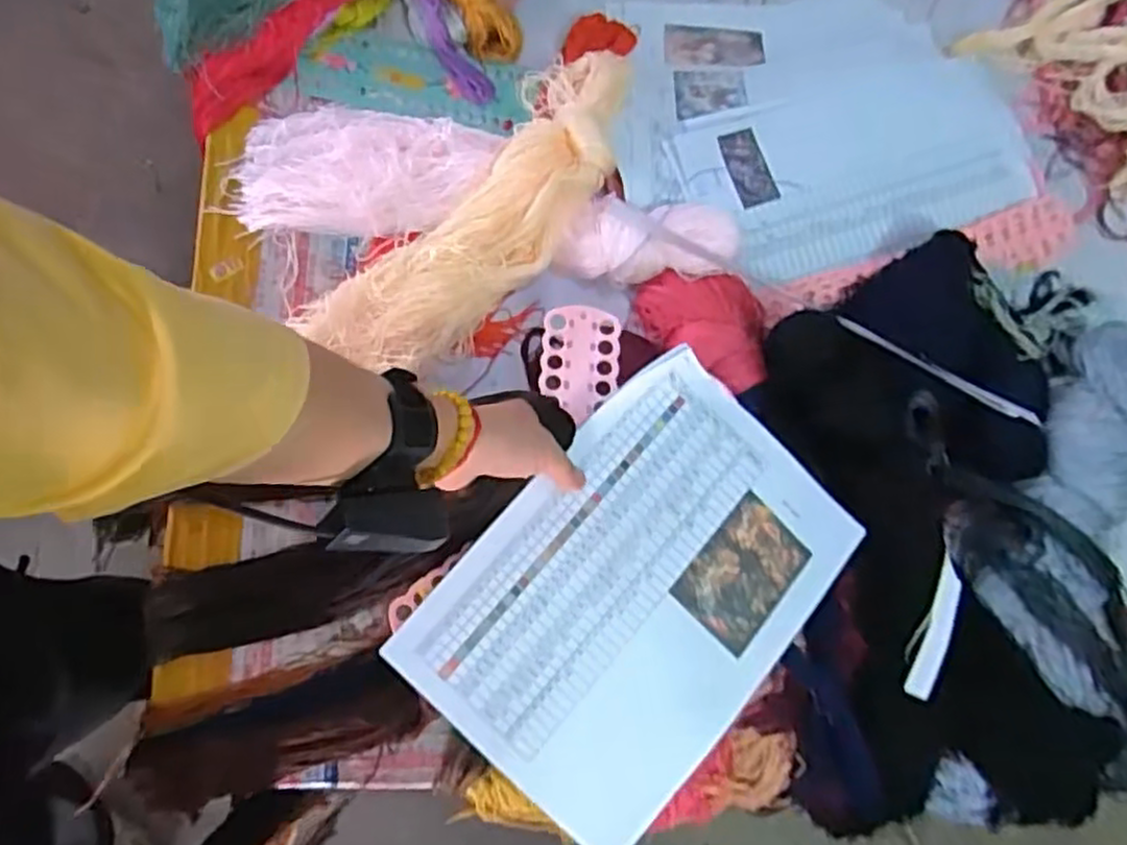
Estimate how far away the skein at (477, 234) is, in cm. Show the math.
Edge pixels: (330, 350), (627, 63)
Physical span: about 35.2 cm
Span in pixels = sqrt((627 - 330)^2 + (350 - 63)^2) = 413 px
Focal length: about 760 px
Distance = focal length * physical span / span in pixels = 760 * 35.2 / 413 = 64.8 cm
